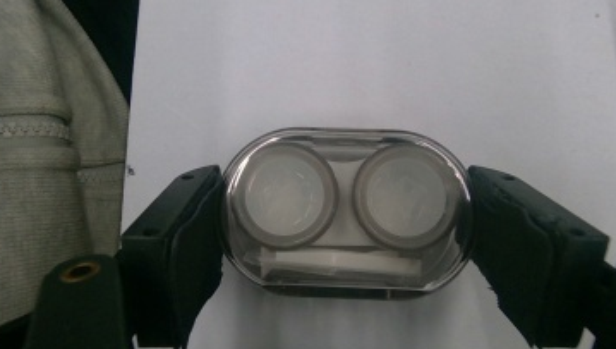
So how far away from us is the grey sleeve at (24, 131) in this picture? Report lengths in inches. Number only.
5.2
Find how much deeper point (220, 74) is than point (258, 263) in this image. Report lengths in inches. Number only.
1.5
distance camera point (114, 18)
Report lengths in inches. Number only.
8.1
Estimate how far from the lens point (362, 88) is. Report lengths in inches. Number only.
4.6
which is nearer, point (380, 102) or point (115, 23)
point (380, 102)
